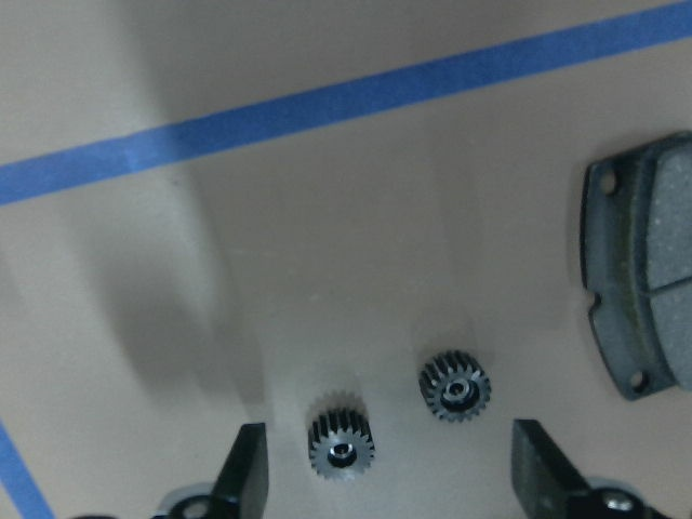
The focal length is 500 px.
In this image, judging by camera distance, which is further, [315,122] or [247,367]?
[247,367]

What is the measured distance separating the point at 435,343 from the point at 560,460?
0.05 metres

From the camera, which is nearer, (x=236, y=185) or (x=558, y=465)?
(x=558, y=465)

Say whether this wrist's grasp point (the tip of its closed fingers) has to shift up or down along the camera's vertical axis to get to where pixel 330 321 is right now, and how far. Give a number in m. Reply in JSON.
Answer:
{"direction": "up", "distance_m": 0.038}

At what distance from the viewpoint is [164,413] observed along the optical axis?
0.529ft

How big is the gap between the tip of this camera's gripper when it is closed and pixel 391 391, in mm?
17

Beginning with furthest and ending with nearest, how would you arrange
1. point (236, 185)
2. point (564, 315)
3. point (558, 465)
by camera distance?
point (564, 315) → point (236, 185) → point (558, 465)

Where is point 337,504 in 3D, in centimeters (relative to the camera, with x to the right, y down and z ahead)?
(-0.4, 8.8, 18.2)

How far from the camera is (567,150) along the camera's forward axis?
0.15 meters

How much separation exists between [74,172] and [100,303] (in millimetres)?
38

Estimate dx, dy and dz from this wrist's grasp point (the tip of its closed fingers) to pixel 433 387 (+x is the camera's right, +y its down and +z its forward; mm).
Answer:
(14, -17, 0)

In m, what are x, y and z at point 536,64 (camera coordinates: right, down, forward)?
(0.054, -0.056, 0.143)

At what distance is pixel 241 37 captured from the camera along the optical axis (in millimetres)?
131

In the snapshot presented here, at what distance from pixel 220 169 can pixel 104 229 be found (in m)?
0.04

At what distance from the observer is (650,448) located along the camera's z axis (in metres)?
0.19

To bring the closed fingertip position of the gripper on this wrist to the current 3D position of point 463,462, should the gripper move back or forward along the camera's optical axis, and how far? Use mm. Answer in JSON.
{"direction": "forward", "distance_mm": 23}

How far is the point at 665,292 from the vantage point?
16.2 centimetres

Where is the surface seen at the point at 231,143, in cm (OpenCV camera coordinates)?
(-3.2, -3.3, 13.8)

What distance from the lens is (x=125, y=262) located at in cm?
14.5

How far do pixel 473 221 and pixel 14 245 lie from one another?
13.2 cm

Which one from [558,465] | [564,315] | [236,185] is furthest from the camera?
[564,315]

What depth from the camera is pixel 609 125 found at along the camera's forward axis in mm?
151

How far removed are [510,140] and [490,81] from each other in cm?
1.8

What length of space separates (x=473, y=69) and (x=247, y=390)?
120mm

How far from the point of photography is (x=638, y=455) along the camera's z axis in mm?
195

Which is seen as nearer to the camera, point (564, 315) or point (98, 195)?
point (98, 195)

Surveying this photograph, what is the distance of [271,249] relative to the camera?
0.15 meters
